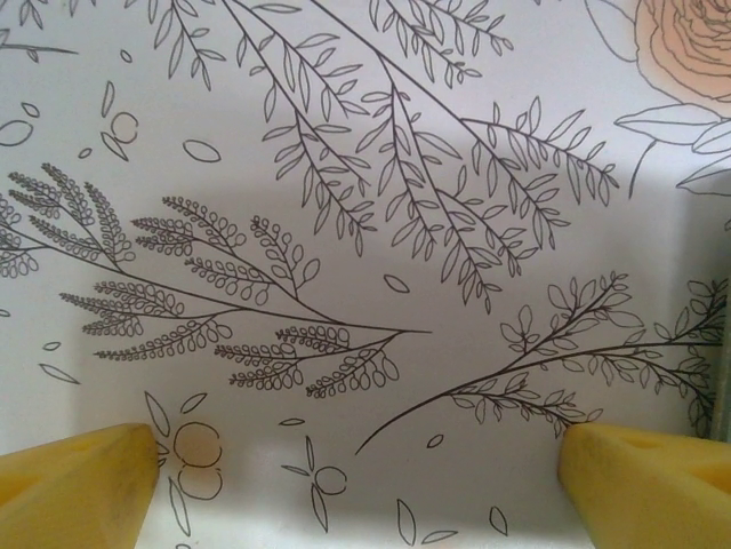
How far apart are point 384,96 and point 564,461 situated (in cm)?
8.4

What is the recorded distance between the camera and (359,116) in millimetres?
88

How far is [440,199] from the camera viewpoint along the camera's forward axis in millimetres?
88

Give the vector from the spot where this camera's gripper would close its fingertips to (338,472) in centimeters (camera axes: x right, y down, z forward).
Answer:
(-0.8, 0.8, 0.0)

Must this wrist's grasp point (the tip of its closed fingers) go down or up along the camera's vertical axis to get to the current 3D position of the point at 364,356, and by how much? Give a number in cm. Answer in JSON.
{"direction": "up", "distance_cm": 1.8}

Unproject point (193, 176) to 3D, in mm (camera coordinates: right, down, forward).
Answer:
(-36, -20, 90)

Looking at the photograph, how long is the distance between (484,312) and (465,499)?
0.040m

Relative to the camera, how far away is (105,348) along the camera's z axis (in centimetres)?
9.4

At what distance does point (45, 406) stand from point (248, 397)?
45mm

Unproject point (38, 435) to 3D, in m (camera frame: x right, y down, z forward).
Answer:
(-0.072, 0.035, 0.096)

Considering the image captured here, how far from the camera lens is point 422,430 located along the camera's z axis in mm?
93

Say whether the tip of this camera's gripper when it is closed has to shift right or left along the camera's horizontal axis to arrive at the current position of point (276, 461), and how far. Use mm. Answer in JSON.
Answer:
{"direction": "left", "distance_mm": 21}

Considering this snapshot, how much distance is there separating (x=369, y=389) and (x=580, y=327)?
4.5 centimetres

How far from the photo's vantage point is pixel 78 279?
3.65 inches

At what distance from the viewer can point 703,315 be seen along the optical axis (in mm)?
88

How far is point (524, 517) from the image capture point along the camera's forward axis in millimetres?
93

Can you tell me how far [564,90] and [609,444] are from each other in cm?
6.7

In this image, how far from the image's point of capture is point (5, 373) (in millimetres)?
95

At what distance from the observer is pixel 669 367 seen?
0.293 ft

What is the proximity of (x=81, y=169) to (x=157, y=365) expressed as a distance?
0.043 meters

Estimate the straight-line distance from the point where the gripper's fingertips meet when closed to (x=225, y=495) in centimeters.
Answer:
3.6

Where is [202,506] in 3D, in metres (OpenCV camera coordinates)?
(-0.036, 0.050, 0.096)
